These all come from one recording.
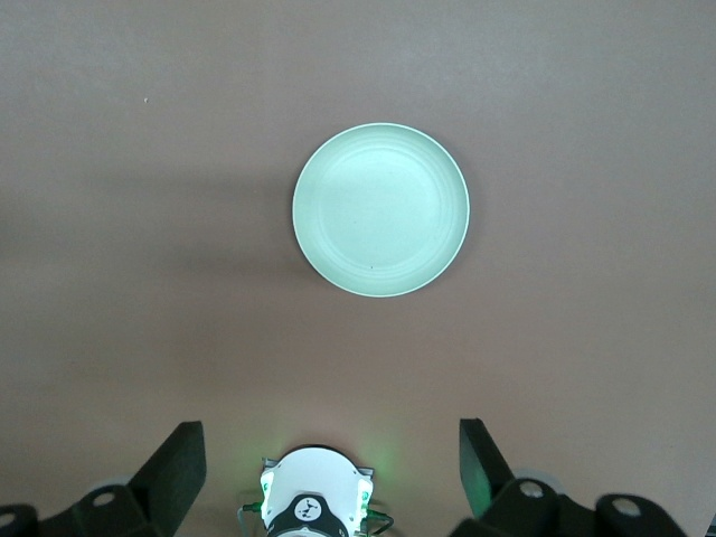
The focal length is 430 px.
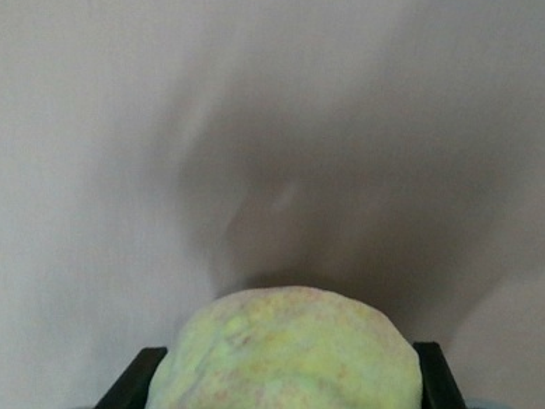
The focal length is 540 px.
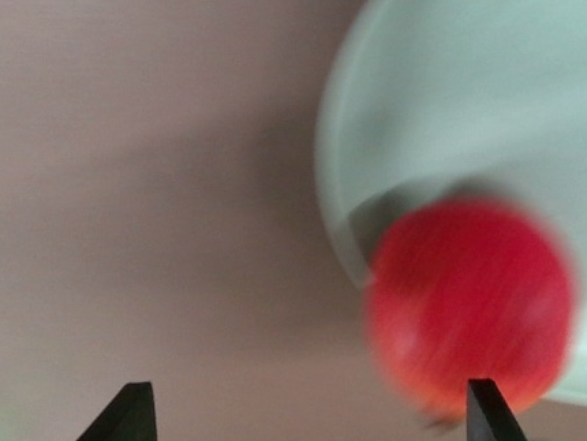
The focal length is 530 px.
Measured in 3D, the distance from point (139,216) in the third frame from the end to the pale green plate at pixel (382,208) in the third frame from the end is 33.3 cm.
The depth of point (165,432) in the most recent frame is 44.4 cm.
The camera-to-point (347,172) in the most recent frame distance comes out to 20.9 cm.
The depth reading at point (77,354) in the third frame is 40.3 cm.
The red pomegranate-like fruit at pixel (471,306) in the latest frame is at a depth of 16.5 cm.
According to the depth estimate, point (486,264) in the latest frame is 16.6 cm from the camera.
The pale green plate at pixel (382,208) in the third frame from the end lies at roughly 56.9 cm from the camera.
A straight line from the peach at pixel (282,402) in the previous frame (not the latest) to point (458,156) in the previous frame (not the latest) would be 8.9 cm long.
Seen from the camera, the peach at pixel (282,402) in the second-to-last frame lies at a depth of 10.8 cm.
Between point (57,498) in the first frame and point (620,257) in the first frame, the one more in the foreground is point (620,257) in the first frame.
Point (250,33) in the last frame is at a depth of 19.8 cm.
